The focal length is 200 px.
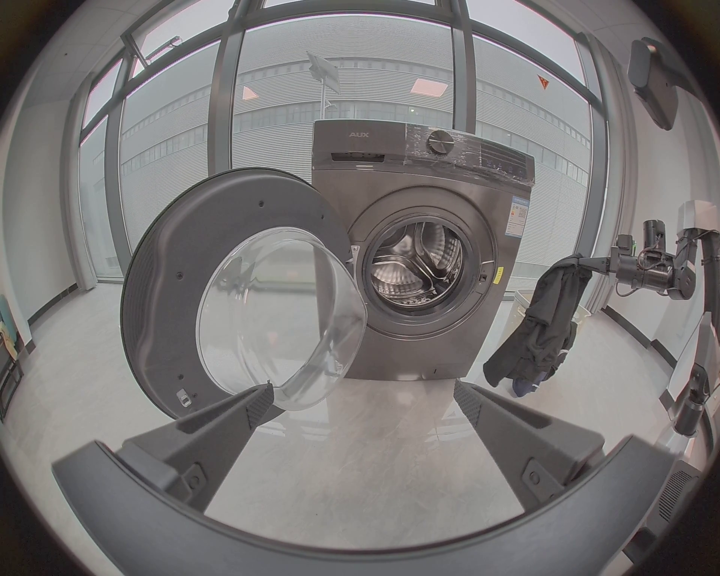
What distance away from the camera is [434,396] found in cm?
65.7

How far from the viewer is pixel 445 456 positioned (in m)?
0.450

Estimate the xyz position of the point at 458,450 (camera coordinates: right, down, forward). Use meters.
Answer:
(0.312, 0.519, 0.461)

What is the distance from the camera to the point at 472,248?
1.583 ft

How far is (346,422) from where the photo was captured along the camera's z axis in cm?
56.7

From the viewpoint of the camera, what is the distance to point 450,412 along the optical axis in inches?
23.31

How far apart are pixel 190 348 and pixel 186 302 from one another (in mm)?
58

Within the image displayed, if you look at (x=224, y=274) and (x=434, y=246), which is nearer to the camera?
(x=224, y=274)

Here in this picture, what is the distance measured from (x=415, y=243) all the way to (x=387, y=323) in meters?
0.365

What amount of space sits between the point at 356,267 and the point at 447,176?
12.81 inches

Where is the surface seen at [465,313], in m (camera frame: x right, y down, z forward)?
(0.333, 0.084, 0.569)

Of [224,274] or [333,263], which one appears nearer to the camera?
[224,274]

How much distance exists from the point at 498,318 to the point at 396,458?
111.1cm

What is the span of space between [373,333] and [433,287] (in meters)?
0.405

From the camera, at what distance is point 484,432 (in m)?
0.066

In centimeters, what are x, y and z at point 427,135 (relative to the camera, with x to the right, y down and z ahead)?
(15.2, -34.4, 35.8)

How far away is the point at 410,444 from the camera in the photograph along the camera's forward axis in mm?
499

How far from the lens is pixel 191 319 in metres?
0.173

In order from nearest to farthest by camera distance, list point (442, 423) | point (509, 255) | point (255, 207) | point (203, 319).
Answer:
point (203, 319) < point (255, 207) < point (509, 255) < point (442, 423)

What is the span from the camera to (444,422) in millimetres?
561

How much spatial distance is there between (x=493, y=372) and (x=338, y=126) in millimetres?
694

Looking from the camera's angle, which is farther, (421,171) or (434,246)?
(434,246)

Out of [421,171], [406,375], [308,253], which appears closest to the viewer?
[308,253]
